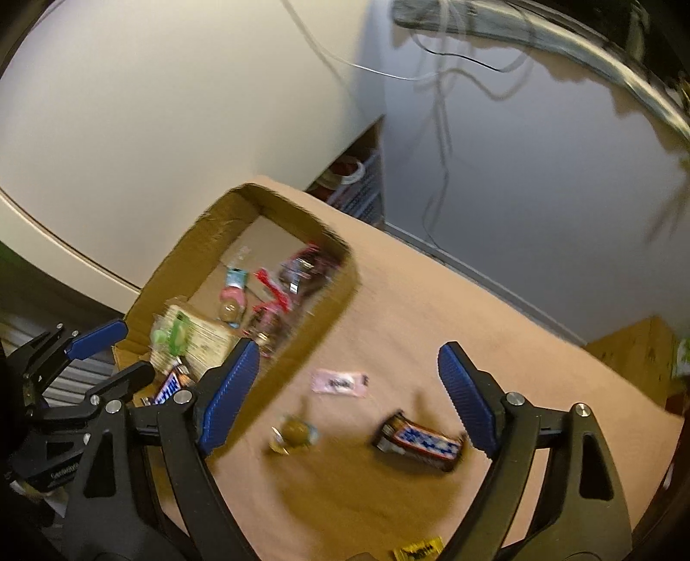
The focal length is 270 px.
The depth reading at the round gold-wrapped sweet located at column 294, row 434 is 20 centimeters.
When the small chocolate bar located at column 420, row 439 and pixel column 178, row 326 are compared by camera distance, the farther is pixel column 178, row 326.
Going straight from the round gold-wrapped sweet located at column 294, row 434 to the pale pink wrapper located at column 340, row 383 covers 6 centimeters.
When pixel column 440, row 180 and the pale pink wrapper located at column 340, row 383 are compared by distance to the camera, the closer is the pale pink wrapper located at column 340, row 383.
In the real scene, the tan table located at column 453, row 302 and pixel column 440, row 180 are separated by 52 centimeters, point to point.
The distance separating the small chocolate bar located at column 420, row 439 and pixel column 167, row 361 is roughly 25 centimeters.
